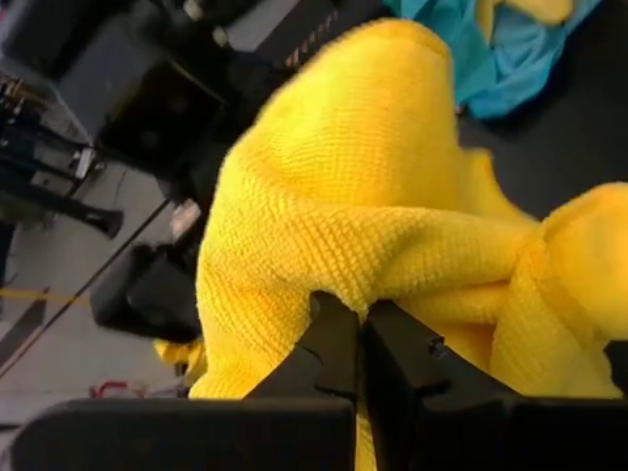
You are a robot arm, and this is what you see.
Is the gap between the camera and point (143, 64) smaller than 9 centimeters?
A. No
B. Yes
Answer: A.
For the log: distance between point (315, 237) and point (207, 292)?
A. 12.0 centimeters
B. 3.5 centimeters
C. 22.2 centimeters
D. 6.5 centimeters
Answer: B.
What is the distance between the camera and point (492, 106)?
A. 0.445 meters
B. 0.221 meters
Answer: A.
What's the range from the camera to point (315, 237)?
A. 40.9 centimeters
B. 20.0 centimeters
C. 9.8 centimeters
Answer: C.
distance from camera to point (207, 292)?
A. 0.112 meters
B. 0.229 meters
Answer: A.
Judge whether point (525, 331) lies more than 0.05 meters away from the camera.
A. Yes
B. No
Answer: A.
